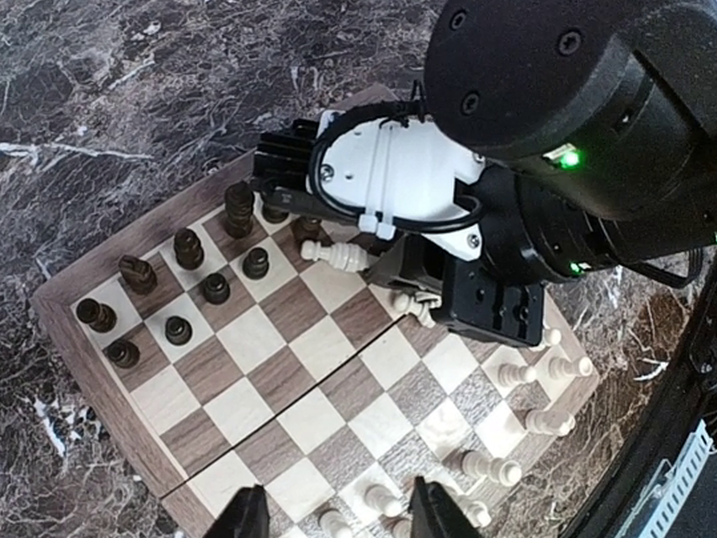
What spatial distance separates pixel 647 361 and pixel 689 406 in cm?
9.0

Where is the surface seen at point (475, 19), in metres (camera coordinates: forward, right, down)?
(0.095, 0.029, -0.059)

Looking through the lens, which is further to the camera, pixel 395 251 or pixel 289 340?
pixel 289 340

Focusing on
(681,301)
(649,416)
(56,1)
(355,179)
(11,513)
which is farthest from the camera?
(681,301)

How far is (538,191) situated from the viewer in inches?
6.23

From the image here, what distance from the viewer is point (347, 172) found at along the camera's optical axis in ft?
0.535

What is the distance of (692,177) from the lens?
0.098m

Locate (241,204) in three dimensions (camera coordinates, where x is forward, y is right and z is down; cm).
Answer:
(22.5, -5.9, -3.3)

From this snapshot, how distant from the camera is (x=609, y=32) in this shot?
0.213 ft

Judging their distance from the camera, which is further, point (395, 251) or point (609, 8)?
point (395, 251)

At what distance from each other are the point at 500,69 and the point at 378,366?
21.1 cm

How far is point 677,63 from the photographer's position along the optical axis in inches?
2.58

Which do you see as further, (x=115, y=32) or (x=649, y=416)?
(x=649, y=416)

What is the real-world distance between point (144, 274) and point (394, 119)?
146 millimetres

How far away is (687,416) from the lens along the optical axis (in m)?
0.371

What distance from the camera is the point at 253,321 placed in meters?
0.258

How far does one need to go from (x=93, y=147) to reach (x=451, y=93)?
27.9cm

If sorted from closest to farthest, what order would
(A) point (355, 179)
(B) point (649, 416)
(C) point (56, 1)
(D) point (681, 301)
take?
1. (A) point (355, 179)
2. (C) point (56, 1)
3. (B) point (649, 416)
4. (D) point (681, 301)

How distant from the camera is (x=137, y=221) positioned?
0.253 m

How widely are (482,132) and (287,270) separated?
0.196 metres

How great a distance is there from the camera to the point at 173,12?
32.4 cm

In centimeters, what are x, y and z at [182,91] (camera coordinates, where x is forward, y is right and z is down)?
(30.8, -13.1, -13.4)

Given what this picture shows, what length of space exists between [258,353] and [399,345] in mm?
86
